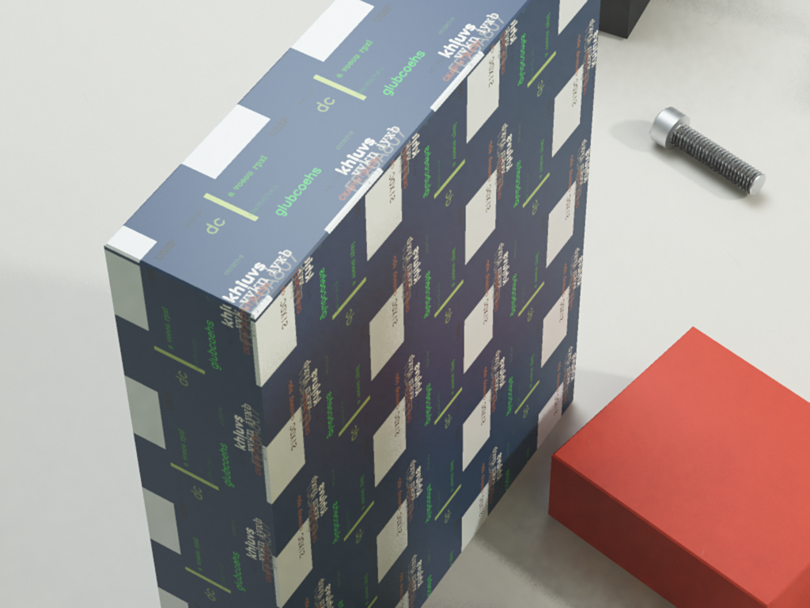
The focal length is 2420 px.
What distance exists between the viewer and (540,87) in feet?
2.838

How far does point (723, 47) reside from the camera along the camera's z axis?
120.6 centimetres

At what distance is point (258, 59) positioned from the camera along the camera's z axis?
3.951 ft

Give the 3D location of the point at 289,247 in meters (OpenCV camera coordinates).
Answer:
(-0.036, -0.018, 0.750)

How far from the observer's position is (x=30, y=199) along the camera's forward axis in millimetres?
1144

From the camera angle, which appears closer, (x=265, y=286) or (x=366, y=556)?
(x=265, y=286)

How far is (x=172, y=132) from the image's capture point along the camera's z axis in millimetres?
1172

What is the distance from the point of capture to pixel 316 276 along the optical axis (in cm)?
75.9

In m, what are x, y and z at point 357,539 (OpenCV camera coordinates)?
(-0.017, 0.087, 0.893)

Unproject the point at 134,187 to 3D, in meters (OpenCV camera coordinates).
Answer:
(-0.129, -0.055, 1.149)

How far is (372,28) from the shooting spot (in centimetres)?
81.3

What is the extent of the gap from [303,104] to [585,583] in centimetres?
29.8

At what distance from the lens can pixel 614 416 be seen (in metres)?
1.003

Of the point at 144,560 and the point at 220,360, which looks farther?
the point at 144,560

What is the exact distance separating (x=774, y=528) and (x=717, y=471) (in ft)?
0.114

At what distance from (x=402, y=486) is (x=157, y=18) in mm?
399

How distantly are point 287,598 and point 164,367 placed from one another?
0.115 metres

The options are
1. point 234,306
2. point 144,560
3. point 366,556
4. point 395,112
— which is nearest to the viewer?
point 234,306

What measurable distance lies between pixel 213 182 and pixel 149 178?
0.390 metres

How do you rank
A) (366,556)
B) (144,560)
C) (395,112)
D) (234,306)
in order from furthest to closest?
(144,560) > (366,556) > (395,112) > (234,306)

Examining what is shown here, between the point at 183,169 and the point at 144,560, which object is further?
the point at 144,560

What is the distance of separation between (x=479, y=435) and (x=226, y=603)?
144 millimetres

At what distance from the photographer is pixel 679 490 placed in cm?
97.8
